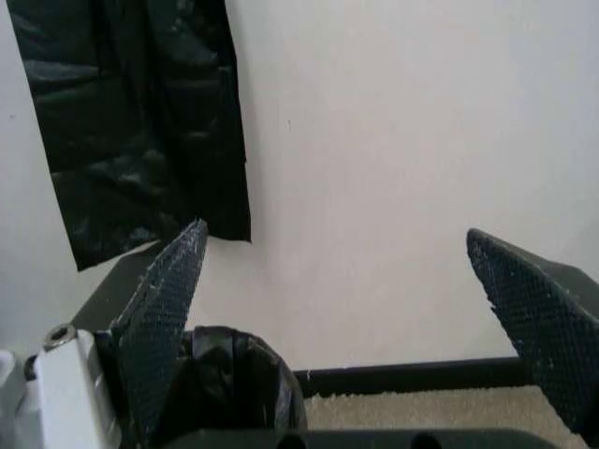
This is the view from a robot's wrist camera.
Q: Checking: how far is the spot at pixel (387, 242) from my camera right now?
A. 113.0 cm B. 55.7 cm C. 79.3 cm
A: B. 55.7 cm
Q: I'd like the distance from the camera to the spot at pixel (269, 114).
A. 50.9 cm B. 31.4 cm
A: A. 50.9 cm
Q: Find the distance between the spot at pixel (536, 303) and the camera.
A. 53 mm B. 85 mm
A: B. 85 mm
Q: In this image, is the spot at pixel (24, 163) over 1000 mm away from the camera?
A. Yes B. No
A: B. No
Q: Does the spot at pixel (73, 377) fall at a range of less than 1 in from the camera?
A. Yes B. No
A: B. No
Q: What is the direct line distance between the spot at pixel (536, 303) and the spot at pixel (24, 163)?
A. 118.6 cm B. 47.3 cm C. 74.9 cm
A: C. 74.9 cm
